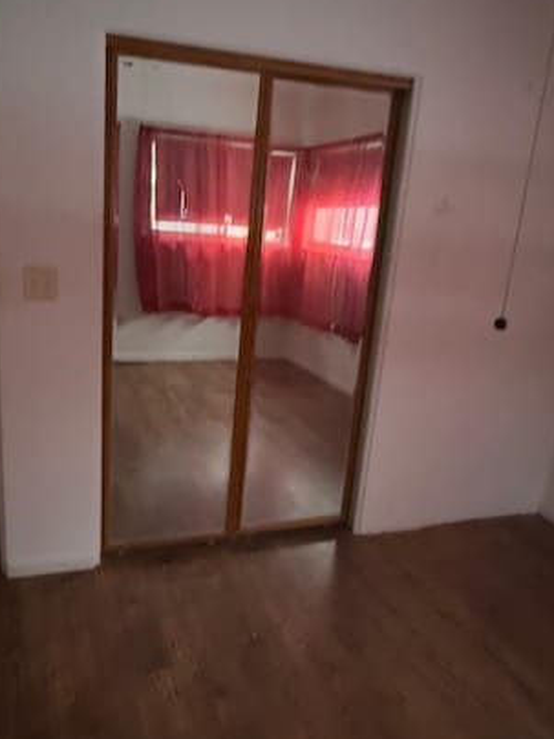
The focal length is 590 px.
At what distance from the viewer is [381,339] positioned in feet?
8.70

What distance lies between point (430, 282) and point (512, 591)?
1357 millimetres

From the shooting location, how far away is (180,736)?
1672 millimetres

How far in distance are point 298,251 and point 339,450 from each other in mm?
1205

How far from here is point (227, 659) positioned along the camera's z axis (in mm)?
1988

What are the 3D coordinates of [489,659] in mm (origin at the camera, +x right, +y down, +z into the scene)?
(739, 1029, 2153)

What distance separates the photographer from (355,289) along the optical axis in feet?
11.5

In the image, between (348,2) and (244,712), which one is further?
(348,2)

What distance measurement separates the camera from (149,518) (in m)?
2.72

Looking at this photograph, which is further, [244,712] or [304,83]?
[304,83]

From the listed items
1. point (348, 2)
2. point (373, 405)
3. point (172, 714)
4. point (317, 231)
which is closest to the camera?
point (172, 714)

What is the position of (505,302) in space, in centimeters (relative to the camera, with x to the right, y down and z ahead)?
(104, -31, 284)

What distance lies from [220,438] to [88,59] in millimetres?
2211

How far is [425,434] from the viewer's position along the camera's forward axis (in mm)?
2869

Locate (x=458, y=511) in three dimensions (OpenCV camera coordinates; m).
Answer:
(0.91, 0.73, 3.10)

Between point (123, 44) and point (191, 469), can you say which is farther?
point (191, 469)

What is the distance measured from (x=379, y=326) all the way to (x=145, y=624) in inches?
60.6

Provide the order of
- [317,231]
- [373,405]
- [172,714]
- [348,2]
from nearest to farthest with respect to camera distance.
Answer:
[172,714] < [348,2] < [373,405] < [317,231]

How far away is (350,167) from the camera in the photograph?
11.2 feet

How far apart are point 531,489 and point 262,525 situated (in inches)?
58.7

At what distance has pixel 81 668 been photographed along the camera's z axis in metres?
1.87

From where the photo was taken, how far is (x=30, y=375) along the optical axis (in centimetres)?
208

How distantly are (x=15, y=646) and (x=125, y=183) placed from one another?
2839mm
